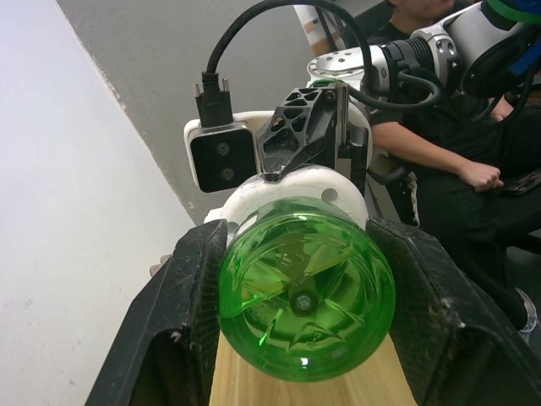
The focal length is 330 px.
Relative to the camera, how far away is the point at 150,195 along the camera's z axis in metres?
0.623

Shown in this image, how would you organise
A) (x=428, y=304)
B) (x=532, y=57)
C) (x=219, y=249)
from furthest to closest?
(x=532, y=57)
(x=219, y=249)
(x=428, y=304)

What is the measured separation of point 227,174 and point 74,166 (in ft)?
1.098

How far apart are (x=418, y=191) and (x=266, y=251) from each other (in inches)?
36.79

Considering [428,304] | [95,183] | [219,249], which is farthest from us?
[95,183]

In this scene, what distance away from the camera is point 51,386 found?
261 millimetres

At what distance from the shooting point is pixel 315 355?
0.080 m

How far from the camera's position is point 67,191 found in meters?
0.399

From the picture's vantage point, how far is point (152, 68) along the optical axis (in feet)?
2.046

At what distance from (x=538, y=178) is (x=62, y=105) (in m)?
1.086

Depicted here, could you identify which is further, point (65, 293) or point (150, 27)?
point (150, 27)

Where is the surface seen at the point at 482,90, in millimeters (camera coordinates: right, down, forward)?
(181, -94, 280)

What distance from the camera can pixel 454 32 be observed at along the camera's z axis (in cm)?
27.5

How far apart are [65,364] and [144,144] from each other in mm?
487

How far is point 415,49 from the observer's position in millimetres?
277

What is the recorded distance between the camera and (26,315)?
270 millimetres

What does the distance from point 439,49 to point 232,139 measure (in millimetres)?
204

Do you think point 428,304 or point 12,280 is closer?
point 428,304

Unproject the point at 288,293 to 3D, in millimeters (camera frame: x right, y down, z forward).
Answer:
(4, 23, 82)

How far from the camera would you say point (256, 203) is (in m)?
0.102

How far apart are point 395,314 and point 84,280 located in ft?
1.191

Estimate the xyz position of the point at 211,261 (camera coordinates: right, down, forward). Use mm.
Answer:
(-14, 14, 77)

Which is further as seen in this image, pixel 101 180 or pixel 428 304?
pixel 101 180
